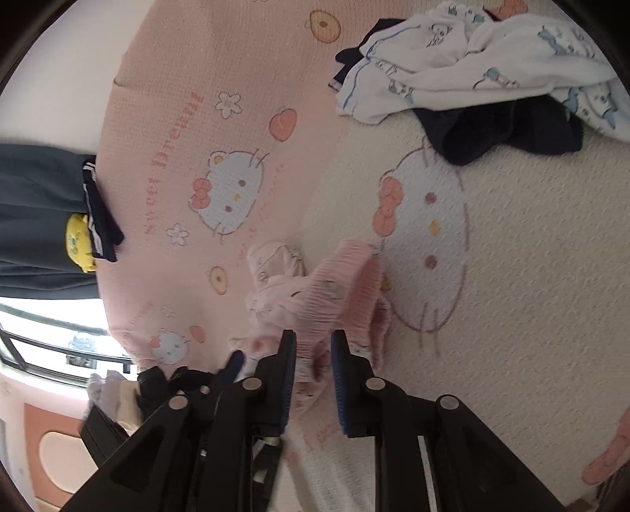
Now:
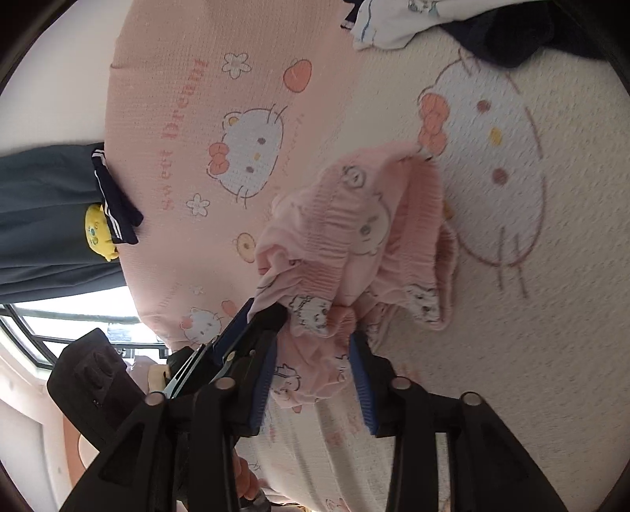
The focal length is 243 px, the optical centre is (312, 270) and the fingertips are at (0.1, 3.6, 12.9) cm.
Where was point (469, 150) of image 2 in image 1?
[412, 236]
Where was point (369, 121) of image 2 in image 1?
[338, 189]
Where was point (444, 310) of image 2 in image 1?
[377, 360]
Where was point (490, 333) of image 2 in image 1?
[410, 380]
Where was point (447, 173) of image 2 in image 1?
[391, 252]
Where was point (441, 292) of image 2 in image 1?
[375, 348]
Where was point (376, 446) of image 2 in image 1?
[327, 463]
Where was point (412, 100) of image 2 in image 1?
[375, 180]
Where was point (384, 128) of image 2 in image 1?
[348, 200]
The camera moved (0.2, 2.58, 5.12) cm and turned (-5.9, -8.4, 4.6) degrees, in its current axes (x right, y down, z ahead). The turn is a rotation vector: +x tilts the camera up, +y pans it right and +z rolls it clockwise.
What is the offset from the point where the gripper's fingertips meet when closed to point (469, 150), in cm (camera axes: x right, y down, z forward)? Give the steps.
Match in image 1: (412, 236)
Lens distortion: too large to triangulate
Estimated depth ≈ 12.5 cm
Right of the camera ≈ 10.8 cm
Down from the camera ≈ -8.2 cm
Offset = (right, down, depth) − fingertips = (10.8, -8.2, 12.5) − (0.1, 3.6, 12.9) = (10.7, -11.8, -0.4) cm
Is that point where the fingertips would close? no
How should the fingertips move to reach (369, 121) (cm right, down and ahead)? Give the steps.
Match in image 1: (338, 189)
Lens distortion: too large to triangulate
Estimated depth ≈ 21.5 cm
Right of the camera ≈ 6.0 cm
Down from the camera ≈ -15.6 cm
Offset = (right, down, depth) − fingertips = (6.0, -15.6, 21.5) − (0.1, 3.6, 12.9) = (5.9, -19.2, 8.6) cm
Is that point where the fingertips would close? no
